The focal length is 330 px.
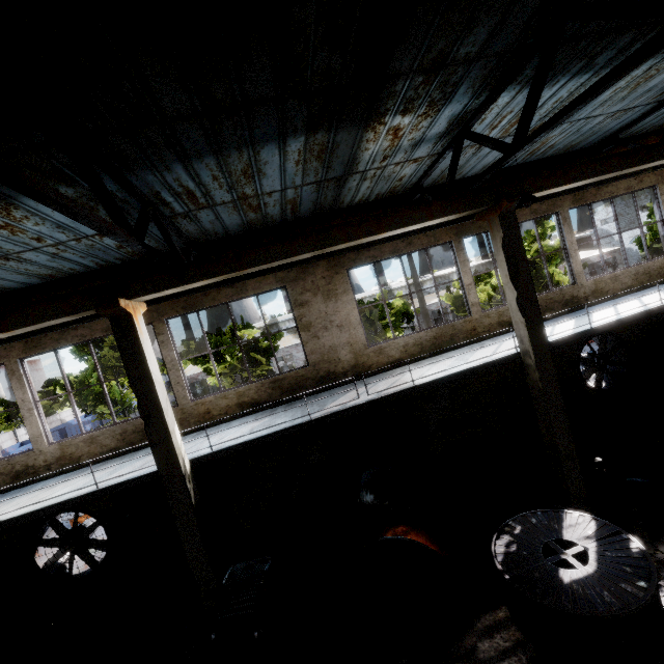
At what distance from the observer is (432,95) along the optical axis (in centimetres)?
596

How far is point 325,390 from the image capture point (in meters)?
10.6

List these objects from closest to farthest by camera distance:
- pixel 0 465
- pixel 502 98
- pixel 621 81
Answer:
1. pixel 502 98
2. pixel 621 81
3. pixel 0 465

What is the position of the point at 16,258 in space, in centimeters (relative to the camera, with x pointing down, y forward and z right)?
(-166, 754, -717)

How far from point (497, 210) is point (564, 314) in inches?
240

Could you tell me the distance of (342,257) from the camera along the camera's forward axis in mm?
10570

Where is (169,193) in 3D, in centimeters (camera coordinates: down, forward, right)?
(-278, 666, -326)

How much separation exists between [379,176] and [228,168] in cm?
425

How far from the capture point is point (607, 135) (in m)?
11.0

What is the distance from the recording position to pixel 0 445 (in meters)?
41.0

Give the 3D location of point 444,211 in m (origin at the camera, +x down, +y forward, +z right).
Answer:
(-2.83, 7.77, 2.63)

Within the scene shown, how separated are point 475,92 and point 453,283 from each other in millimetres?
25333

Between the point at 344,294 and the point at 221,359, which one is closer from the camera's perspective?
the point at 344,294

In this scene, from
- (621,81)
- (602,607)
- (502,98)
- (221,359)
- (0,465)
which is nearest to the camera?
(602,607)

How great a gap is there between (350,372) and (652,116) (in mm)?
12505

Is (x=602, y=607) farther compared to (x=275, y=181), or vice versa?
(x=275, y=181)

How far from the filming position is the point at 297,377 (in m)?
10.4

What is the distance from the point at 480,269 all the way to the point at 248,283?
56.6 meters

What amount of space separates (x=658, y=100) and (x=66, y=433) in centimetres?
5798

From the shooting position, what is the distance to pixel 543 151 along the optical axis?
1081cm

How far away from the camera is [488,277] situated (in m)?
28.0

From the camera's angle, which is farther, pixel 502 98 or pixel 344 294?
pixel 344 294

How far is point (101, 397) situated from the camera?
77.7ft
